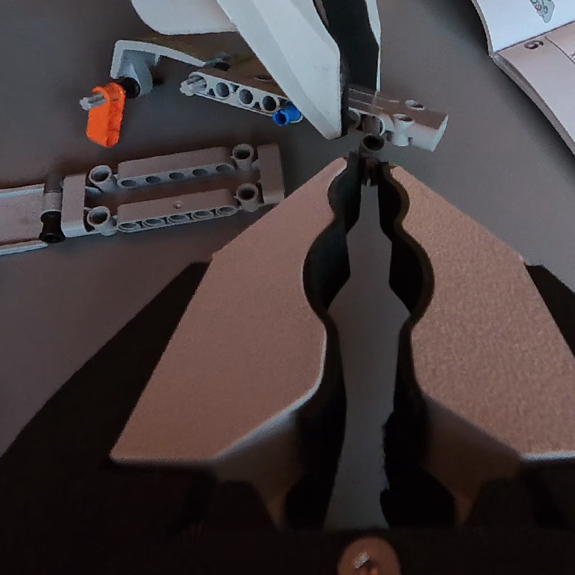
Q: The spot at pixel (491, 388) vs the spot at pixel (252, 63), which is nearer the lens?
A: the spot at pixel (491, 388)
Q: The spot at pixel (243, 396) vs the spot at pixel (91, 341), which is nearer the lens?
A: the spot at pixel (243, 396)
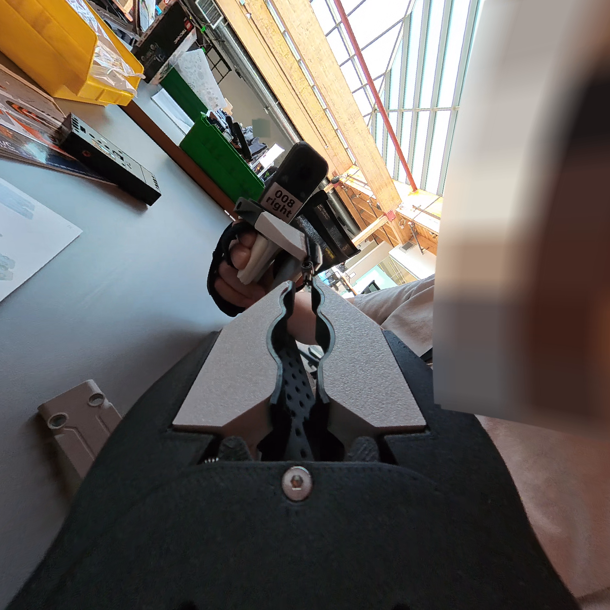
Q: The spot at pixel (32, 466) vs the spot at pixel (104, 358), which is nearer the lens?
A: the spot at pixel (32, 466)
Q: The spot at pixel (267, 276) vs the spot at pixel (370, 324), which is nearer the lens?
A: the spot at pixel (370, 324)
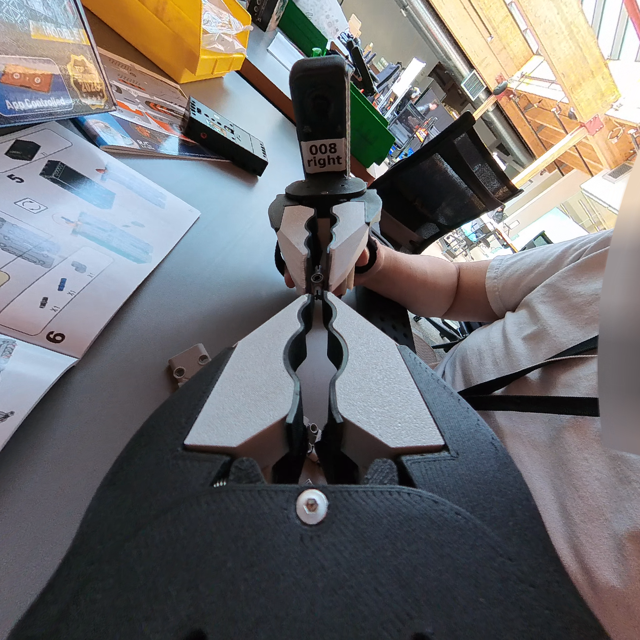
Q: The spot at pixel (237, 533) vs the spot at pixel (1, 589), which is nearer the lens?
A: the spot at pixel (237, 533)
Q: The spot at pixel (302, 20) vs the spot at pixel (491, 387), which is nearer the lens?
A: the spot at pixel (491, 387)
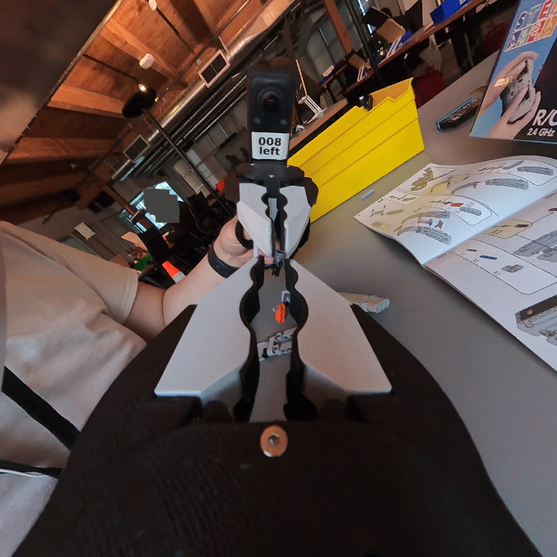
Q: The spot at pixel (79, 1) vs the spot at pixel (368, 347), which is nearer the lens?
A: the spot at pixel (368, 347)
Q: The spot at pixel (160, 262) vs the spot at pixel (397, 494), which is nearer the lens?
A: the spot at pixel (397, 494)
